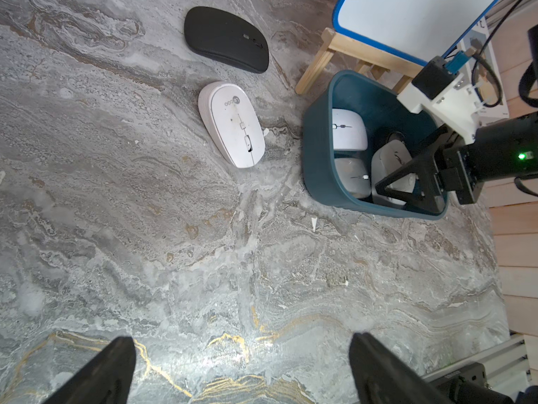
1. To point my fingers straight at the black mouse at (221,37), up or down in my image? Format: JSON
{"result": "up"}
2. Which horizontal and vertical shift centers the end effector on the teal storage box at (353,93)? Report lengths in centimeters. Roughly is fine. Format: JSON Count right and down as positive.
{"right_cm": 15, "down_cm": -7}
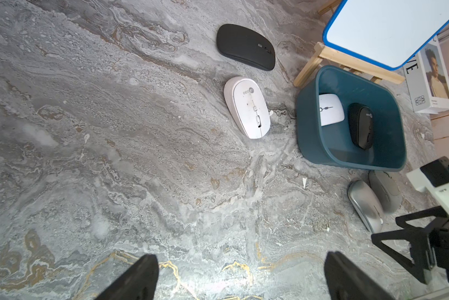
3. To point my fingers straight at the dark mouse at (241,44), up or down in my image? Format: JSON
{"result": "up"}
4. Which horizontal and vertical shift centers the end effector on the white mouse at (243,96)? Report lengths in centimeters. Roughly is fine. Format: JSON Use signs: + is right and down.
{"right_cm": 0, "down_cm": -3}
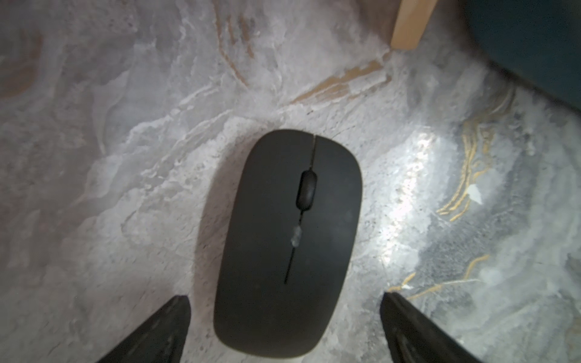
5. To point my fingers straight at the black mouse, up or down in my image? Format: JSON
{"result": "up"}
